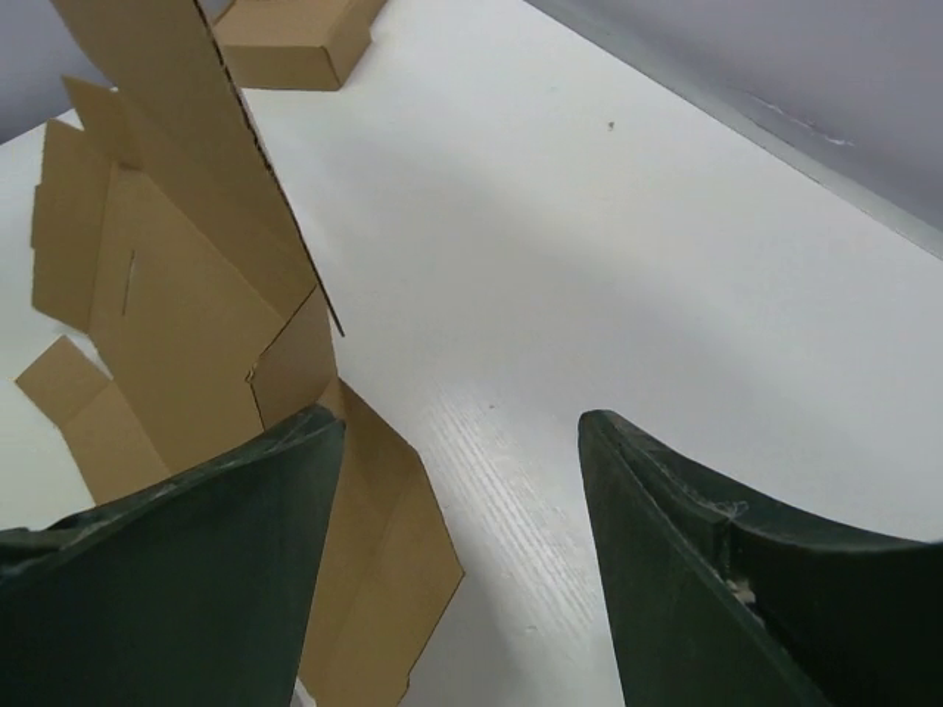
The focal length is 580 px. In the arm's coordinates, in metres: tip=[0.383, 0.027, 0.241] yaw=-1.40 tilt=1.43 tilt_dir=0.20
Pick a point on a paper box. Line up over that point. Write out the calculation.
Paper box: at (168, 246)
Going straight down, the gripper lands at: (532, 584)
Offset right in the picture ≈ -0.235 m
Offset up in the picture ≈ 0.211 m
Picture right, in the arm's axes = (cos(yaw), sin(yaw)) = (cos(-1.40), sin(-1.40)) = (0.170, -0.985)
Picture up, in the arm's axes = (-sin(yaw), cos(yaw)) = (0.985, 0.170)
Move = offset right × picture right + offset up × picture up = -0.235 × (0.170, -0.985) + 0.211 × (0.985, 0.170) = (0.168, 0.267) m
Goal = tip + move = (0.383, 0.027) + (0.168, 0.267) = (0.551, 0.294) m
Length of the move = √(0.168² + 0.267²) = 0.315 m
Lined up before moving (within 0.02 m)? 0.315 ≥ 0.02, so no
